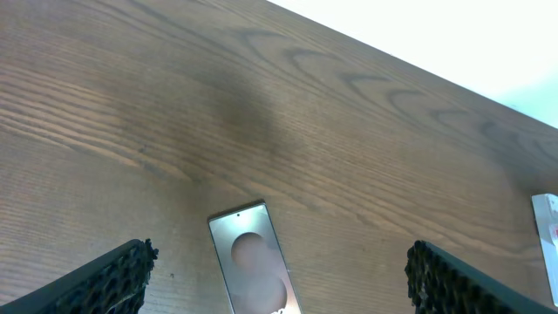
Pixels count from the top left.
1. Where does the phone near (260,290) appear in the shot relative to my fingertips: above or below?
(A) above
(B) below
B
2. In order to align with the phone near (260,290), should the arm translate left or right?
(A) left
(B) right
A
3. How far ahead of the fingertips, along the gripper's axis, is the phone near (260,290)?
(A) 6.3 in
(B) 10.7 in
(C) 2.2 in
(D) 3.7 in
A
